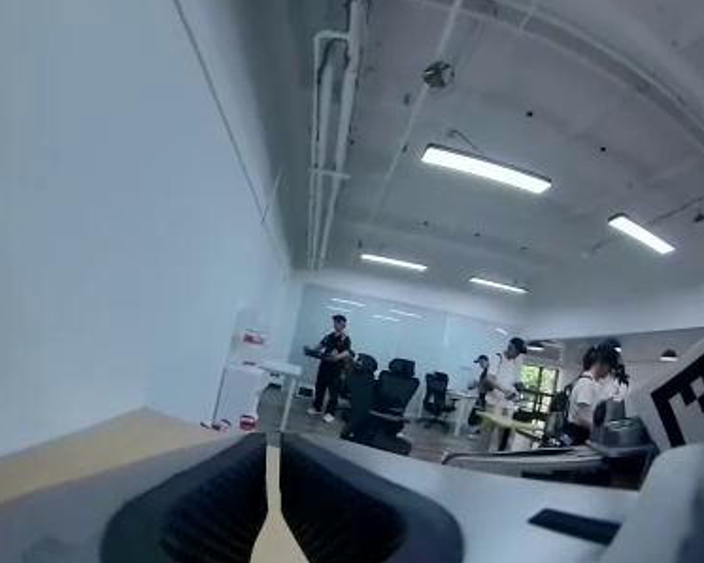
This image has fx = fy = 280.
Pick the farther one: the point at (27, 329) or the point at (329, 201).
point at (329, 201)

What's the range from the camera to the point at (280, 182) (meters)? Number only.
2.66

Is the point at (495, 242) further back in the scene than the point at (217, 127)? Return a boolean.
true

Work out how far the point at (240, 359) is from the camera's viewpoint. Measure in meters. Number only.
1.96

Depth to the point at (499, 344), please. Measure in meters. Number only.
4.95

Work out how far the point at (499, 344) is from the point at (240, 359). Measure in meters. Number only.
4.56

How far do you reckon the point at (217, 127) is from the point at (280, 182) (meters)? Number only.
1.62

